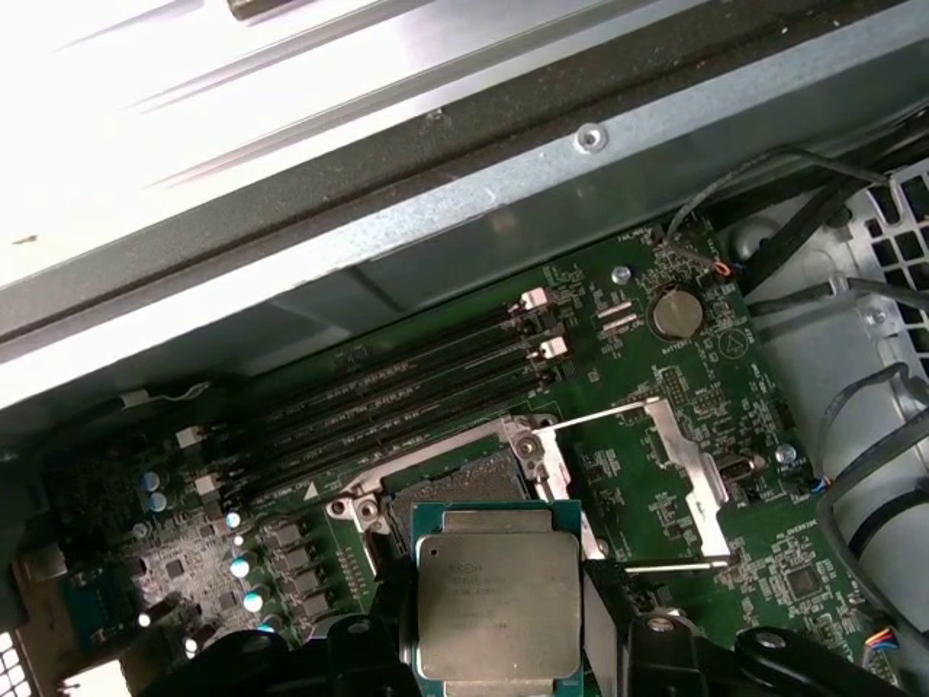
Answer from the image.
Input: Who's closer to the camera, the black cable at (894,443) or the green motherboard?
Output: black cable
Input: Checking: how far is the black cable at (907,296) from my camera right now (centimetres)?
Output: 23.0
